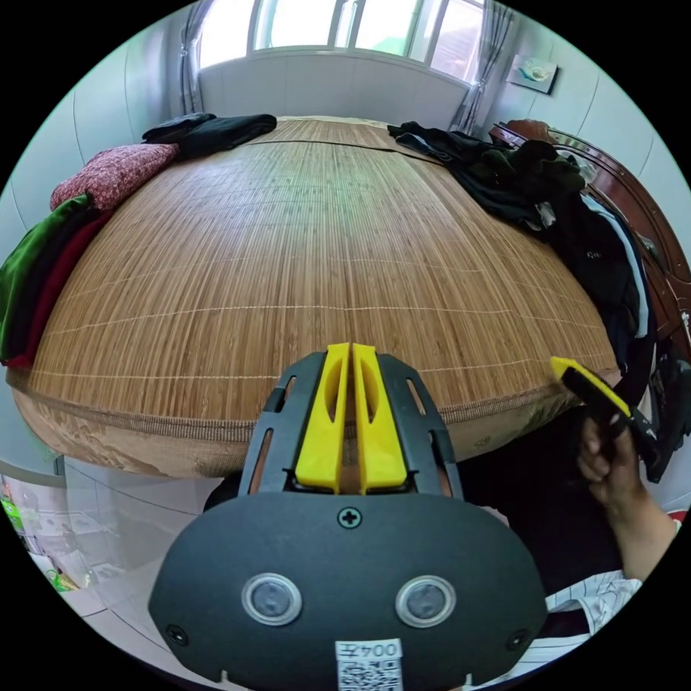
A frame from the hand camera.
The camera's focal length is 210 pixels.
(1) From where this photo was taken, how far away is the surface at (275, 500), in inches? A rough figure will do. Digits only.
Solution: 2
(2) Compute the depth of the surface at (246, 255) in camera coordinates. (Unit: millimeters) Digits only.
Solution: 172
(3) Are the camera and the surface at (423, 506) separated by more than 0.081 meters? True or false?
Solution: False.
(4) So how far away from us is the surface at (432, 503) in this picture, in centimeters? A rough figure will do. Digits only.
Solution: 5
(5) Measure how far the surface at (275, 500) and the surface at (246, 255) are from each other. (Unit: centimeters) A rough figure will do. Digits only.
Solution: 19
